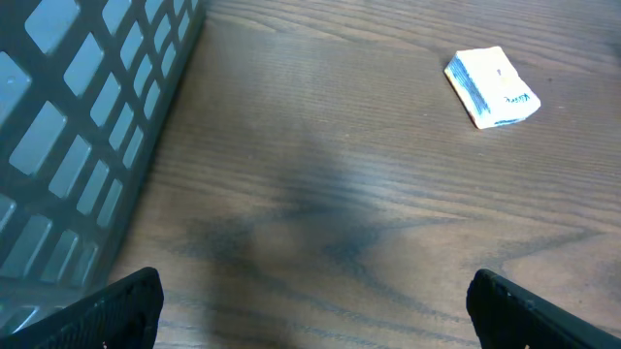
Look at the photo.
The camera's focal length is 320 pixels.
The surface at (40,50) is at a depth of 11.3 cm.
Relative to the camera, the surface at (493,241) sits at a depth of 23.9 cm.
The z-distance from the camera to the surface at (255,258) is 21.5 cm.
